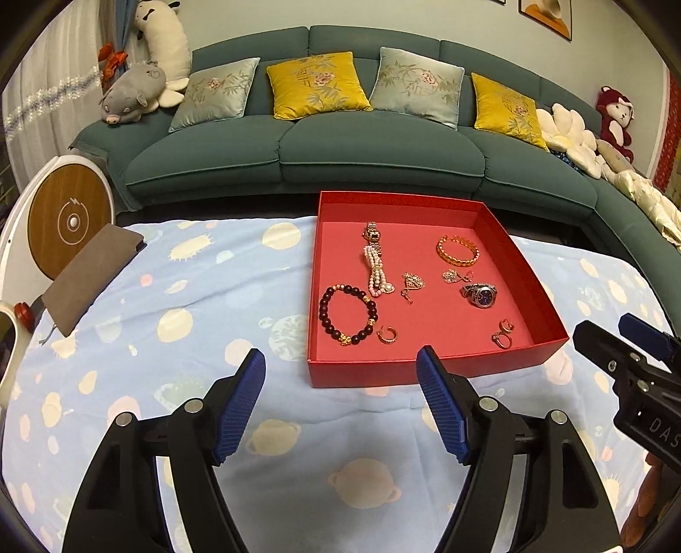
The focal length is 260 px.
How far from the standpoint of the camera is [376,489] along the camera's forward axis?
0.481 feet

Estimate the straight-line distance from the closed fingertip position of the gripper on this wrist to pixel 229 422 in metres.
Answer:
0.072

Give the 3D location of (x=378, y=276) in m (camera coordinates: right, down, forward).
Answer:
(0.038, -0.010, 0.274)

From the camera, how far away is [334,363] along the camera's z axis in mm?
167

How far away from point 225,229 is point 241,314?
0.526ft

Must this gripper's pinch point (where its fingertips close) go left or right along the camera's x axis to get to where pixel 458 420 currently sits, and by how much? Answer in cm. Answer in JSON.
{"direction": "right", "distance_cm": 3.5}

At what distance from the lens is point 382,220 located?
1.179 ft

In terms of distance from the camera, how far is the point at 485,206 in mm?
328

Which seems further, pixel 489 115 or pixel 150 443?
pixel 489 115

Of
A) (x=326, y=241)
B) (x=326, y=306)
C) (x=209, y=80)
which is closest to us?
(x=326, y=306)

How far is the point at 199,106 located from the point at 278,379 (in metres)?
1.276

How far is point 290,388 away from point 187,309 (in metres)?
0.147

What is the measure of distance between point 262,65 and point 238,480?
1491 mm

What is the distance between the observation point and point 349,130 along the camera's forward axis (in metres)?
0.775

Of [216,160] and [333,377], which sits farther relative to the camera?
[216,160]

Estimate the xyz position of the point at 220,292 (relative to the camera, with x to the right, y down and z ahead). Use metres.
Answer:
(-0.134, 0.007, 0.269)

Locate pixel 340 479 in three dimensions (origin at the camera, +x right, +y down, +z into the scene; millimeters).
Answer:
(-1, 139, 153)

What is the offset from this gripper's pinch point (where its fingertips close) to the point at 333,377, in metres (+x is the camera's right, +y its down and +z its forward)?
(-0.006, 0.032, 0.054)

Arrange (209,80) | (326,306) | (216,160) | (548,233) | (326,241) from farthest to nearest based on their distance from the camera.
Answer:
(548,233) → (209,80) → (216,160) → (326,241) → (326,306)

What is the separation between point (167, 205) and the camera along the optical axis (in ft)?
3.474

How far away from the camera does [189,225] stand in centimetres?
36.1

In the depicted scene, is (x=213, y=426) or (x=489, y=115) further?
(x=489, y=115)

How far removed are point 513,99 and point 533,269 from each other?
1.209 m

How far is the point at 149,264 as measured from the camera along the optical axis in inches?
11.77

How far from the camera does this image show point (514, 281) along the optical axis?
27.2 centimetres

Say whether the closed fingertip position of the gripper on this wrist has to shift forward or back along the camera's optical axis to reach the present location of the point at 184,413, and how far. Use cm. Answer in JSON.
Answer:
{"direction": "back", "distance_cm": 6.9}

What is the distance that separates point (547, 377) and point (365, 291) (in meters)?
0.221
